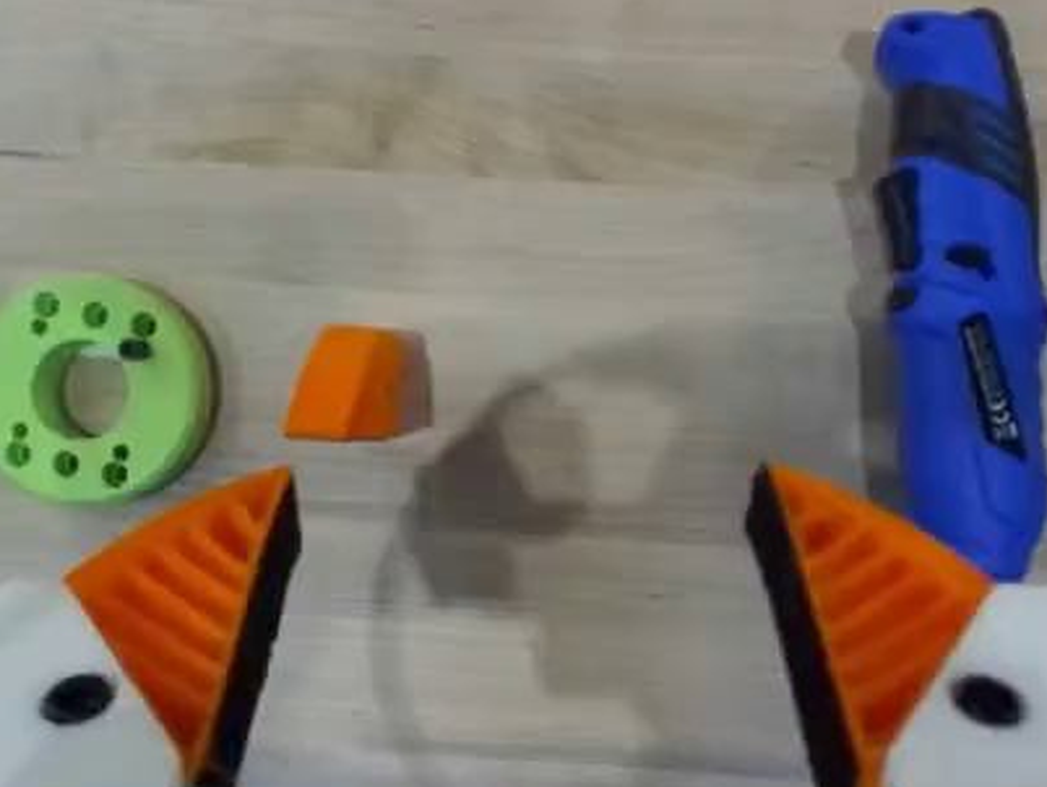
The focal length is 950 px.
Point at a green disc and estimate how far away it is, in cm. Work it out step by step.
Pixel: (66, 316)
Edge pixels: (92, 277), (92, 501)
Span in pixels = 501 - 277 = 224 px
Real span: about 8.4 cm
Distance from the camera = focal length * real span / span in pixels = 950 * 8.4 / 224 = 35.6 cm
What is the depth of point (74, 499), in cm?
36.0
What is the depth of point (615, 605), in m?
0.37
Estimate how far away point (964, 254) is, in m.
0.32
